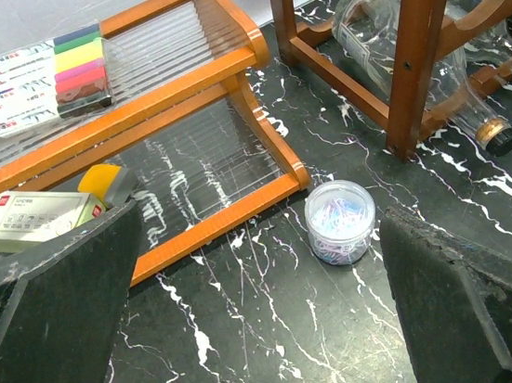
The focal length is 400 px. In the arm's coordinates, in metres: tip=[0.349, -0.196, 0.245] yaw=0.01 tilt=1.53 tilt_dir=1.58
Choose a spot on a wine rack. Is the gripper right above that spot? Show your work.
Wine rack: at (434, 33)
Where the gripper would land: (303, 355)
Gap right in the image ≈ 0.120 m
Gap up in the image ≈ 0.180 m
Image right, in the arm's axes = (cos(yaw), sin(yaw)) = (cos(0.01), sin(0.01)) = (1.000, 0.010)
Image up, in the arm's axes = (-sin(yaw), cos(yaw)) = (-0.010, 1.000)
Move = gap right × image right + gap up × image up = 0.120 × (1.000, 0.010) + 0.180 × (-0.010, 1.000) = (0.118, 0.181) m
Target = tip + move = (0.349, -0.196) + (0.118, 0.181) = (0.467, -0.015) m
Distance to move = √(0.118² + 0.181²) = 0.216 m
Lined up (within 0.02 m)? 0.216 ≥ 0.02, so no
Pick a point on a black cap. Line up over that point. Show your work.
Black cap: at (502, 144)
Where the gripper would land: (303, 355)
Gap right in the image ≈ 0.190 m
Gap up in the image ≈ 0.153 m
Image right, in the arm's axes = (cos(yaw), sin(yaw)) = (cos(0.01), sin(0.01)) = (1.000, 0.010)
Image up, in the arm's axes = (-sin(yaw), cos(yaw)) = (-0.010, 1.000)
Move = gap right × image right + gap up × image up = 0.190 × (1.000, 0.010) + 0.153 × (-0.010, 1.000) = (0.188, 0.155) m
Target = tip + move = (0.349, -0.196) + (0.188, 0.155) = (0.537, -0.041) m
Distance to move = √(0.188² + 0.155²) = 0.244 m
Lined up already (within 0.02 m)? 0.244 ≥ 0.02, so no
